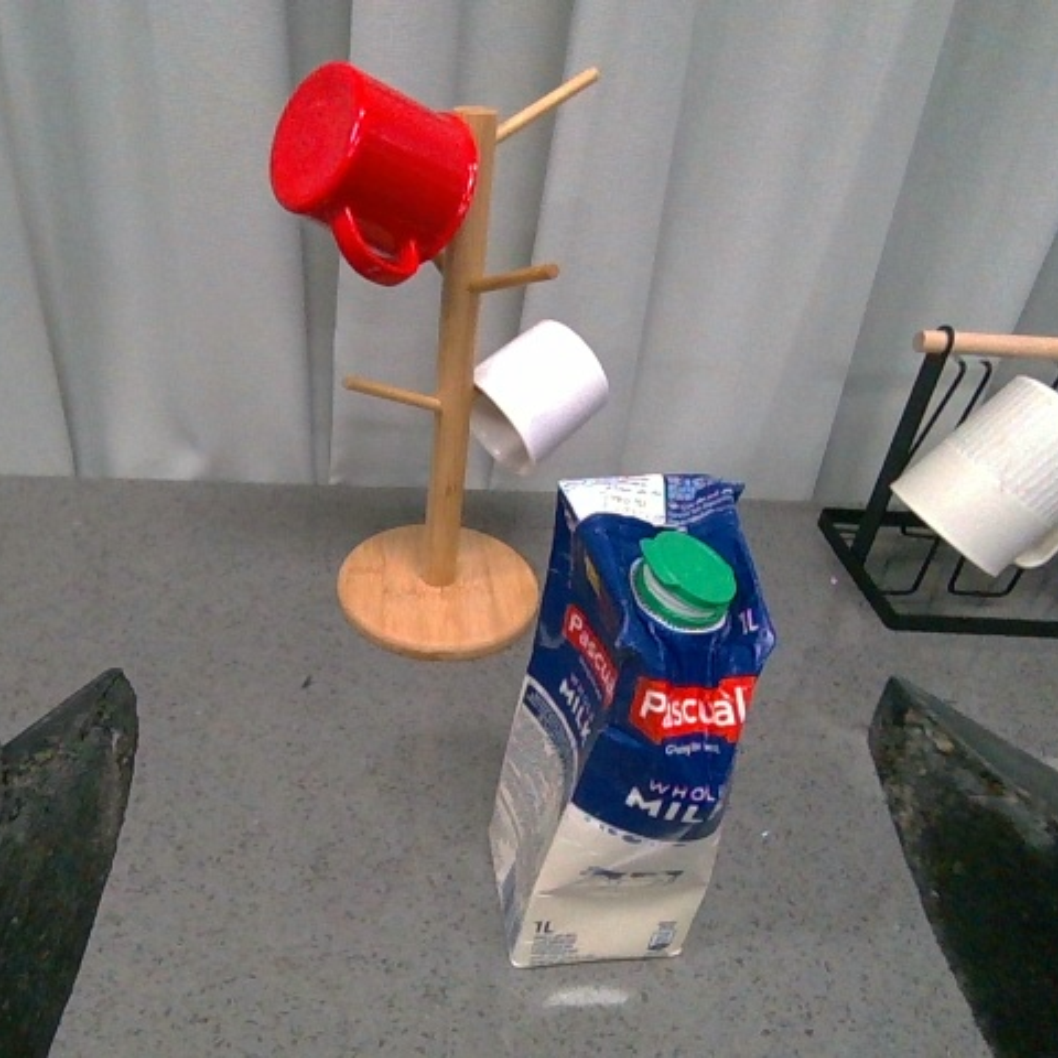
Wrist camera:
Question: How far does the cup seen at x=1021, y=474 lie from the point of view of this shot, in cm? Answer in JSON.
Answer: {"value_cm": 50.2}

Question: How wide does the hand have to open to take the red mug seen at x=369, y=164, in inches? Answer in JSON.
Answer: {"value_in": 3.7}

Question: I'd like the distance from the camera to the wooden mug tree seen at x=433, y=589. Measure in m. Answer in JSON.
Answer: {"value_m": 0.563}

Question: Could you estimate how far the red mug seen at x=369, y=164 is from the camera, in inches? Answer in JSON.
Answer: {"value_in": 14.6}

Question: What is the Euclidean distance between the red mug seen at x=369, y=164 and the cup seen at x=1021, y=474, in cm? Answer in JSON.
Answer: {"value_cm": 40.9}

